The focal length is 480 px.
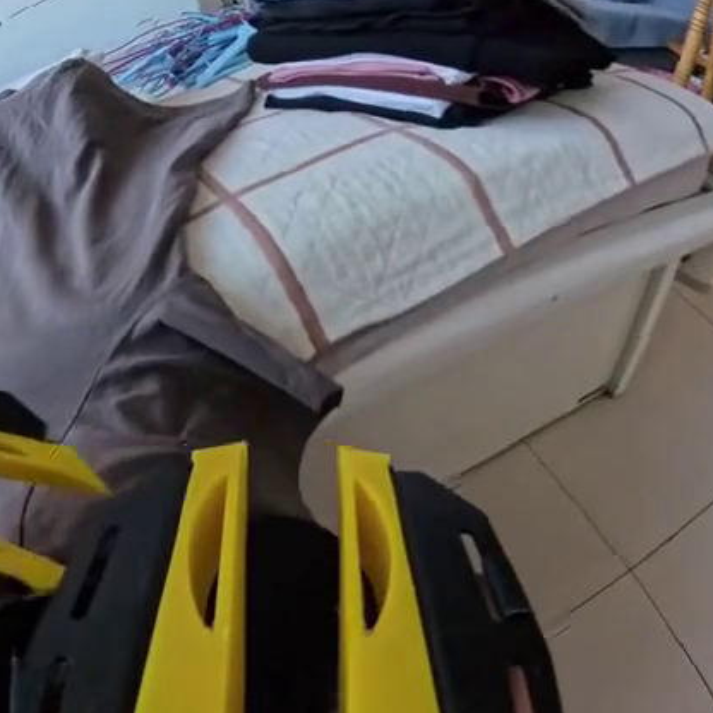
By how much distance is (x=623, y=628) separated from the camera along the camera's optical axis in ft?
2.013

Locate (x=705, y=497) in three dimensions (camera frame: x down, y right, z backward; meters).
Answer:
(0.205, 0.660, -0.753)

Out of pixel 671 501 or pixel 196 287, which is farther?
pixel 671 501

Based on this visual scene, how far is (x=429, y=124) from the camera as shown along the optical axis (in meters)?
0.470

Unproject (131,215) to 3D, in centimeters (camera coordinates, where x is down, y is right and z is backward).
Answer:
(-14.7, -20.7, -43.7)

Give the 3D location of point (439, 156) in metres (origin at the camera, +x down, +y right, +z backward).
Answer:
(-0.179, 0.074, -0.425)

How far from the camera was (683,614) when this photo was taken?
61.4 centimetres

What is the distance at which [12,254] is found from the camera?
1.385ft

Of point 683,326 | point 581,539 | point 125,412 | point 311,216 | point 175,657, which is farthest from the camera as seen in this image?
point 683,326

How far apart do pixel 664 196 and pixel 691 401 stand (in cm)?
59.3

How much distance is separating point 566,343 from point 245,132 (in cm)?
52.4

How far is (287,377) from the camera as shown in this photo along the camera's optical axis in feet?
1.059

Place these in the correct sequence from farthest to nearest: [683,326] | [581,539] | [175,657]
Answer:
[683,326] → [581,539] → [175,657]

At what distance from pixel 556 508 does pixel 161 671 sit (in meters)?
0.831

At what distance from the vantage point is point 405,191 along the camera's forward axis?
1.318ft

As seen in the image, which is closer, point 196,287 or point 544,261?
point 196,287

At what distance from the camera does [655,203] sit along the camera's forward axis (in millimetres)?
501

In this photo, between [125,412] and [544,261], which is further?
[544,261]

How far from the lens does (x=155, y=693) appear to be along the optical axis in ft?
0.172

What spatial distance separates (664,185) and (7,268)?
689mm

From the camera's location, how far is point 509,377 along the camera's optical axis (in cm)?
69.1

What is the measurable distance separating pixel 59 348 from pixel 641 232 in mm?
581

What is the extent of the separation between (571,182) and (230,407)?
370 millimetres
